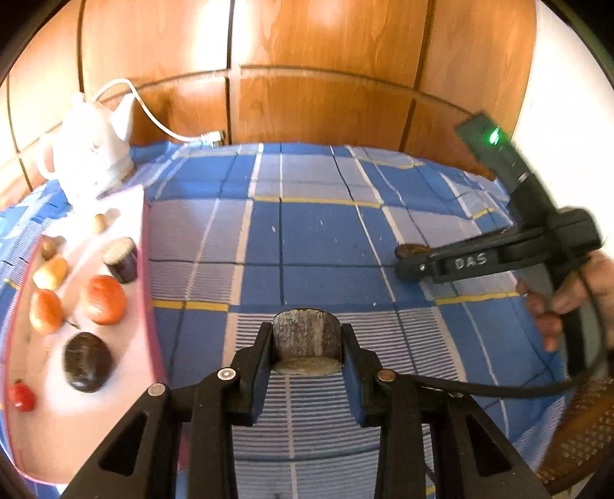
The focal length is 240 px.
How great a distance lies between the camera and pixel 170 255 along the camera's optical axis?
20.4 centimetres

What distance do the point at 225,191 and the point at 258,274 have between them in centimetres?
15.0

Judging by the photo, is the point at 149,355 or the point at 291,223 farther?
the point at 291,223

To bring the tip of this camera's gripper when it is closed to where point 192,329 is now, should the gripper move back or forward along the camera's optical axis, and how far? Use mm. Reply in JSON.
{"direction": "forward", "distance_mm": 27}

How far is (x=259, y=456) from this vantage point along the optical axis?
0.340 feet

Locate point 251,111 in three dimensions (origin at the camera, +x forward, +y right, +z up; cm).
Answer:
(39.6, -10.9, 31.9)

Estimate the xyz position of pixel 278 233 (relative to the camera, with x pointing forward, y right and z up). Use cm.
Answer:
(24.3, -2.8, 3.6)

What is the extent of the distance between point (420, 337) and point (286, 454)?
0.13 metres

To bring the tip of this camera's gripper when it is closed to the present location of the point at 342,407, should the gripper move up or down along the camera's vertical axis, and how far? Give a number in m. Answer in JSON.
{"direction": "down", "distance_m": 0.055}

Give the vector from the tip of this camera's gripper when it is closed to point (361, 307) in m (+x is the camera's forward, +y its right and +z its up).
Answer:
(0.059, 0.047, 0.002)

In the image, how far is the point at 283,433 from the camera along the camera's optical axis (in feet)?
0.38

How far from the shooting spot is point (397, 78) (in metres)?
0.35

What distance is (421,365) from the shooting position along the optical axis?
6.05 inches

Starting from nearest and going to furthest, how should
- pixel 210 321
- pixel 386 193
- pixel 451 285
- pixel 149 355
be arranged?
1. pixel 149 355
2. pixel 210 321
3. pixel 451 285
4. pixel 386 193

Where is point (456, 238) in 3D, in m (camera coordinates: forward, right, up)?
(0.279, 0.211, 0.041)

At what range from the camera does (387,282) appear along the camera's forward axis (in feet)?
0.69

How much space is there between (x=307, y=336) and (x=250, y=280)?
0.358 feet

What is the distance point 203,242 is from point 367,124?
1.422 ft

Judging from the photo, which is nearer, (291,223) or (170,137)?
(291,223)

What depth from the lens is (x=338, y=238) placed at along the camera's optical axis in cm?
24.8

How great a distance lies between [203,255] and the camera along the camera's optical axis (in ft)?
0.69

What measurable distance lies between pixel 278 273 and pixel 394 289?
0.349 ft

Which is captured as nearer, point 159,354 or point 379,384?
point 379,384

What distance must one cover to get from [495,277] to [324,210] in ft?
0.80

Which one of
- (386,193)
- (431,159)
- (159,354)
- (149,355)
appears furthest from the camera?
(431,159)

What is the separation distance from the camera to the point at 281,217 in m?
0.26

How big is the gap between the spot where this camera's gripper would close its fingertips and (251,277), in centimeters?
8.7
